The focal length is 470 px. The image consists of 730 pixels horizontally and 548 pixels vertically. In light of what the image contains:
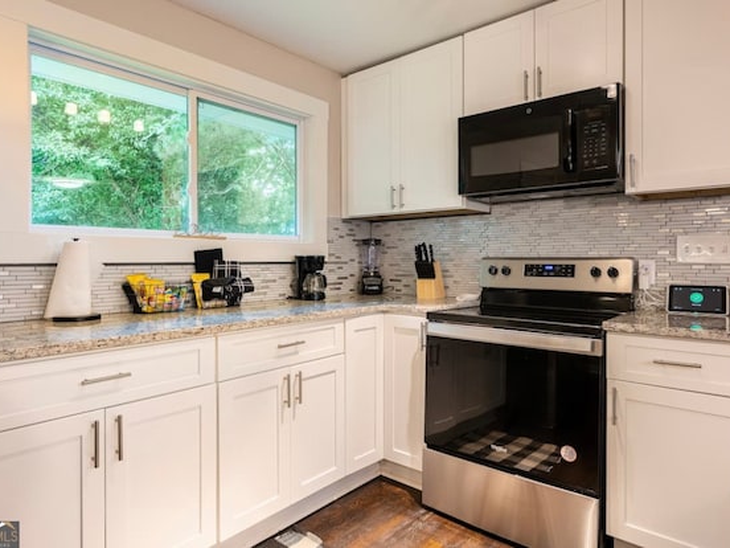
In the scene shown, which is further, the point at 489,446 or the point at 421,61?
the point at 421,61

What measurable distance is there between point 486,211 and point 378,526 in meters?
1.64

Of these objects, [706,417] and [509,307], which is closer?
[706,417]

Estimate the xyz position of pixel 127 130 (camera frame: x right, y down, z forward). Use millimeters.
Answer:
(-1081, -653, 2119)

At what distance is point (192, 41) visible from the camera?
7.19 feet

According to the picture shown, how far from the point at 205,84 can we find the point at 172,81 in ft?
0.49

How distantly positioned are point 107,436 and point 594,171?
6.53 feet

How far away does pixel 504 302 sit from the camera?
245 cm

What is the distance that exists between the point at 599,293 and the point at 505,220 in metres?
0.64

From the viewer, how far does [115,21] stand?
1933mm

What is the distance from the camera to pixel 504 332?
74.0 inches

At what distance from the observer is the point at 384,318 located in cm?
236

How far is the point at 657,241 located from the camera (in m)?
2.07

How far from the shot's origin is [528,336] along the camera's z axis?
1814 millimetres

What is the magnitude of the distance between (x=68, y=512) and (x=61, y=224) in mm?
1135

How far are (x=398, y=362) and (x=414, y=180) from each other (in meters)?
1.00

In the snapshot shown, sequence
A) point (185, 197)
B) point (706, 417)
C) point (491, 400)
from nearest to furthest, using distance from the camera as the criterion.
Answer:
1. point (706, 417)
2. point (491, 400)
3. point (185, 197)

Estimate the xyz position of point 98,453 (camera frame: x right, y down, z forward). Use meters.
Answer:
(-0.77, 0.52, 1.34)

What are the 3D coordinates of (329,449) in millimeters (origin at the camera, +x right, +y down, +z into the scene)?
(-158, 788, 2099)

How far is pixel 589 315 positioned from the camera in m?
2.02

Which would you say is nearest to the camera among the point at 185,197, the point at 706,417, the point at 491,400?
the point at 706,417

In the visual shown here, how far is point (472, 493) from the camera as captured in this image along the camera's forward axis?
1.98 metres
